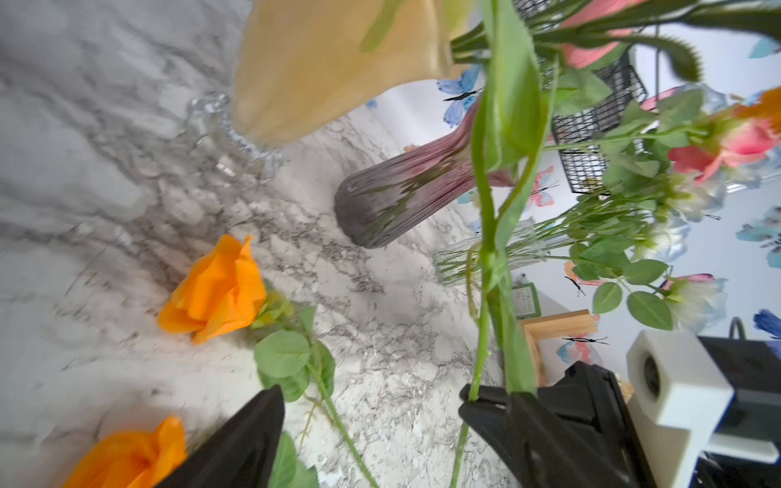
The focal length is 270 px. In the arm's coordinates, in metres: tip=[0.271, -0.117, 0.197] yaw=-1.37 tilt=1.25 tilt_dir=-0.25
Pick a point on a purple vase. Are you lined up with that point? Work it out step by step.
Purple vase: at (389, 197)
Going straight down, the gripper lands at: (185, 417)
Error right in the picture ≈ 0.108 m
Error up in the picture ≈ 0.212 m
Picture right, in the arm's axes = (cos(yaw), sin(yaw)) = (cos(-1.37), sin(-1.37)) = (0.199, -0.980)
Picture up, in the arm's axes = (-sin(yaw), cos(yaw)) = (0.980, 0.199)
Move = error right * picture right + error up * picture up = 0.108 * (0.199, -0.980) + 0.212 * (0.980, 0.199) = (0.229, -0.064) m
New position = tip + move = (0.271, -0.117) + (0.229, -0.064) = (0.500, -0.181) m
Distance to move = sqrt(0.229^2 + (-0.064)^2) = 0.238 m
Lined up (within 0.02 m)? 0.238 >= 0.02, so no
